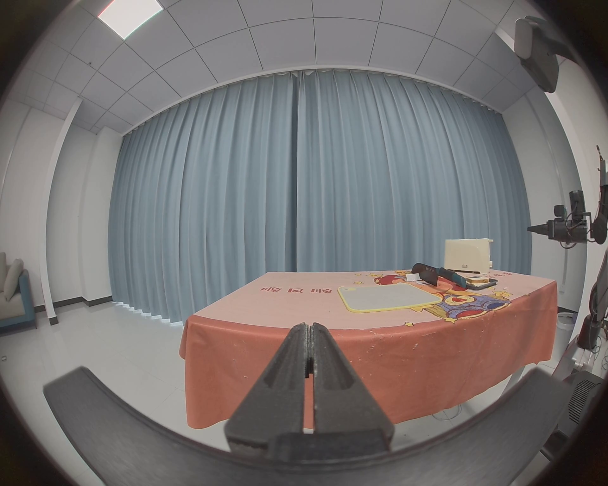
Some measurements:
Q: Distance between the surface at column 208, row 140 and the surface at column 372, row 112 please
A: I get 1.70 meters.
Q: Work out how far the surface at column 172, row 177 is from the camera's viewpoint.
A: 1.46 meters from the camera.
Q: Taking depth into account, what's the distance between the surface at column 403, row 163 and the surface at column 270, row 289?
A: Best guess: 1.48 meters.
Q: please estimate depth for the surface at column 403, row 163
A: 1.22 meters, roughly.
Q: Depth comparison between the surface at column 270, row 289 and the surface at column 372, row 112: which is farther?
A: The farther one is the surface at column 372, row 112.
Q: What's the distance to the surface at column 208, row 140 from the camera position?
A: Around 1.44 meters.
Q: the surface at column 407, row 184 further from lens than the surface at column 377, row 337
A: yes
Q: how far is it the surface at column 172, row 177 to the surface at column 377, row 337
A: I'd say 2.18 meters.
